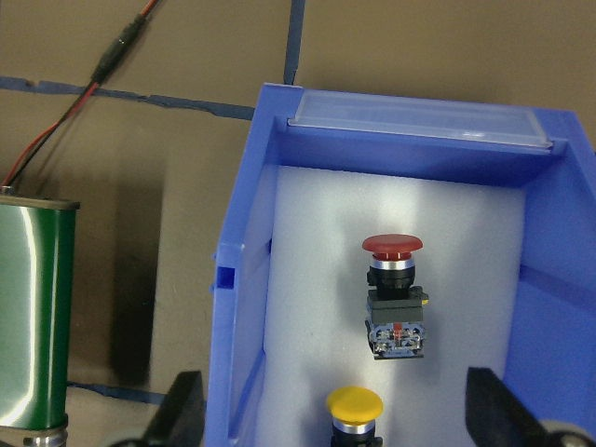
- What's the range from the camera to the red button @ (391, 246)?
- 273 millimetres
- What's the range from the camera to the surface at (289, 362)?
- 316 millimetres
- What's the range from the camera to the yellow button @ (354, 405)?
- 292 millimetres
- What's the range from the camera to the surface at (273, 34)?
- 327 millimetres
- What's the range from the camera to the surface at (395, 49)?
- 322 millimetres
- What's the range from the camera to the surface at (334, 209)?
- 307 millimetres
